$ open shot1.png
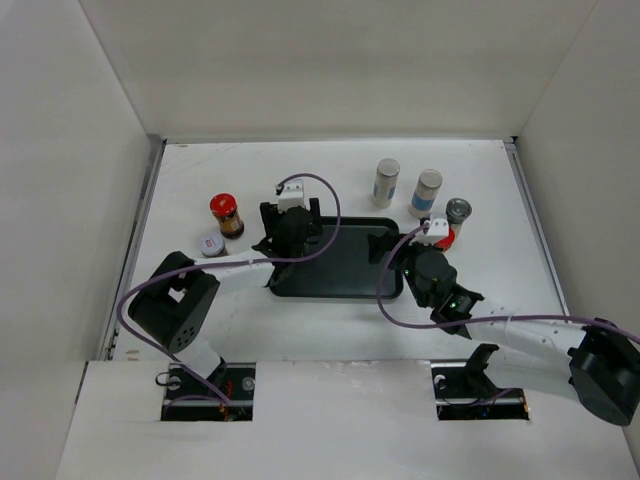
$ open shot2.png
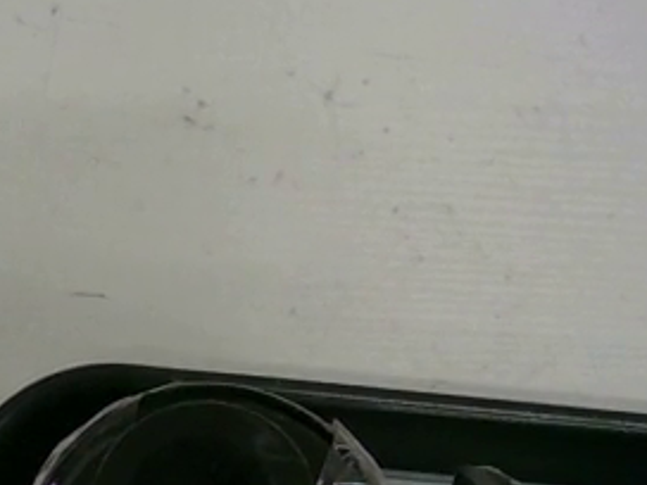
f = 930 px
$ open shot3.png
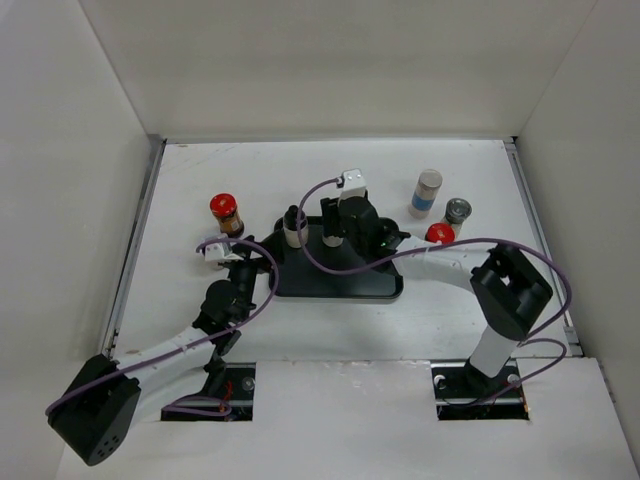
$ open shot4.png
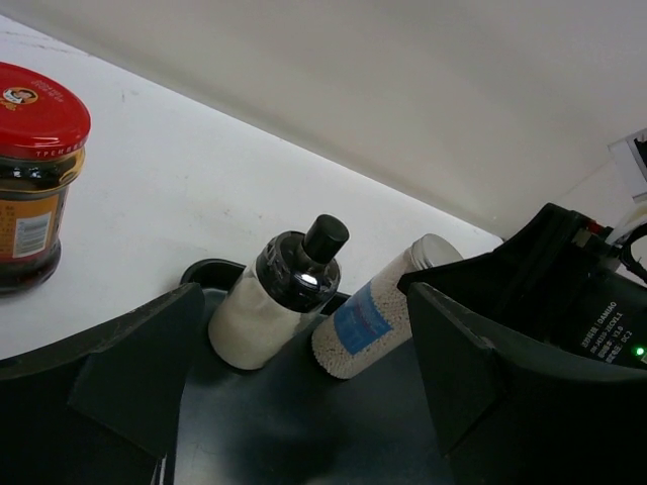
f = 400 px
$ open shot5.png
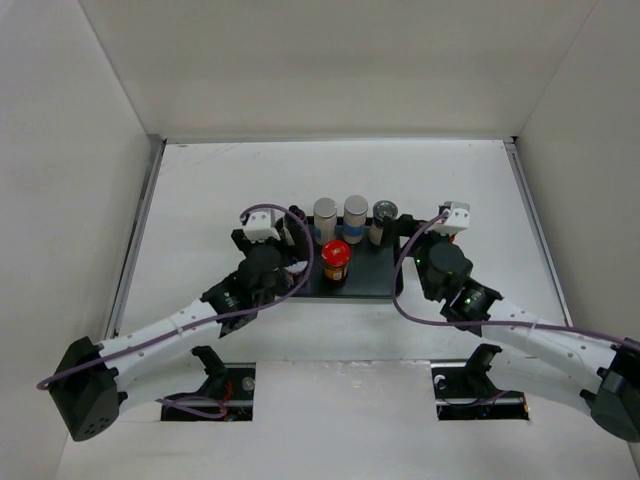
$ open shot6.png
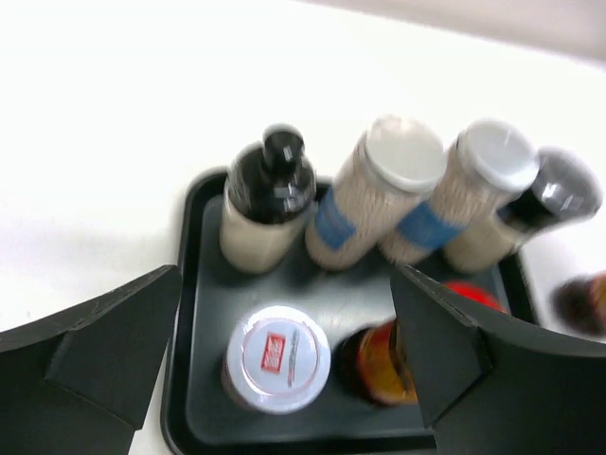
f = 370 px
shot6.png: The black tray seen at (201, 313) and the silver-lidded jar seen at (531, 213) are 277 mm apart.
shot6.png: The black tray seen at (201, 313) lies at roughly 305 mm from the camera.
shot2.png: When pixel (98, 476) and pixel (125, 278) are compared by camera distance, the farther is pixel (125, 278).
